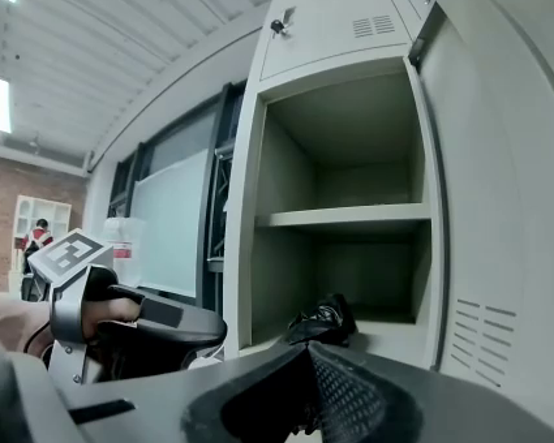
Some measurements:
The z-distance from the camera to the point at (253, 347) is 0.256 metres.
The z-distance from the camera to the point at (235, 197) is 0.292 metres.
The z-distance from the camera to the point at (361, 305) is 0.505 metres.
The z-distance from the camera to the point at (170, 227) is 1.732 metres.
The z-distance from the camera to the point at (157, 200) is 1.988 metres.
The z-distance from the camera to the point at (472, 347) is 0.091 metres.
